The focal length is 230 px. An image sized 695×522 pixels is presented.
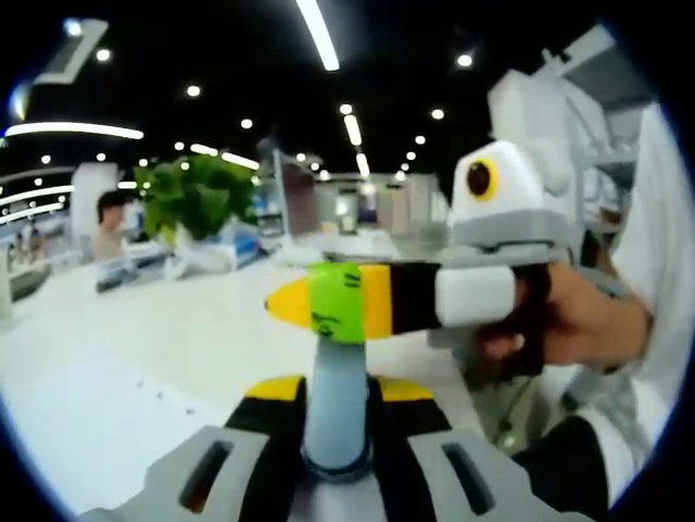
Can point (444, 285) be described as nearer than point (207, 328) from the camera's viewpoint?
Yes

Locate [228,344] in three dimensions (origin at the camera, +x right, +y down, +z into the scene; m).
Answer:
(-0.099, 0.063, 0.172)

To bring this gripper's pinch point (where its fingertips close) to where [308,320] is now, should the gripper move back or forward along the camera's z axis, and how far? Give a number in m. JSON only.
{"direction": "back", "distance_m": 0.048}

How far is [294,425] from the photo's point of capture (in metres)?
0.069

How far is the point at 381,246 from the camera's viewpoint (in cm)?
69.3

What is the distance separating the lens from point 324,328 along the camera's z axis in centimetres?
7.5

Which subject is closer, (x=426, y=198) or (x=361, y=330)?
(x=361, y=330)

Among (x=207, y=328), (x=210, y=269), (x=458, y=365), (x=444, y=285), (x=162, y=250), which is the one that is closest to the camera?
(x=444, y=285)

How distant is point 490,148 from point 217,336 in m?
0.255

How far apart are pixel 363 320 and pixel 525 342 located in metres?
0.098

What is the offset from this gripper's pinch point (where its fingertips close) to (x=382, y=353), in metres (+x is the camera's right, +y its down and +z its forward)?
(0.031, 0.014, 0.044)

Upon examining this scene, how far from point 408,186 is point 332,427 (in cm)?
558.2

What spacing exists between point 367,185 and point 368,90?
271.3cm

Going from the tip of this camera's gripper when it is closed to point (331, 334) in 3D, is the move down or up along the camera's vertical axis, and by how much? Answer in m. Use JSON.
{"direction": "up", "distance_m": 0.029}

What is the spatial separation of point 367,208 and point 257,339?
220.75 inches

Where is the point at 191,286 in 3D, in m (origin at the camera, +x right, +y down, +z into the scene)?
(-0.251, 0.027, 0.316)

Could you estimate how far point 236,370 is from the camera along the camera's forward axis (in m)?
0.139

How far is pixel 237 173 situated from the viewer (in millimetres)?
447

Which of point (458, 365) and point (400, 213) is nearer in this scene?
point (458, 365)

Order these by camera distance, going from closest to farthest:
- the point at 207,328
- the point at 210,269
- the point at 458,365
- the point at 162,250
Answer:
the point at 458,365 → the point at 207,328 → the point at 210,269 → the point at 162,250

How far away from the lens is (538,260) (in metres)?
0.084

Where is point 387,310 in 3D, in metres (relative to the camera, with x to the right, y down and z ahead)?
(0.014, 0.014, 0.076)

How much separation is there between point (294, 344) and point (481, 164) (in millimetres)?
190

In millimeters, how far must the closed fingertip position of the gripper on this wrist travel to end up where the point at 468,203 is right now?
125

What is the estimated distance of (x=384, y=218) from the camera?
5.473 metres

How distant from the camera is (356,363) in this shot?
84mm

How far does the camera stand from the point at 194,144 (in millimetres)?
3628
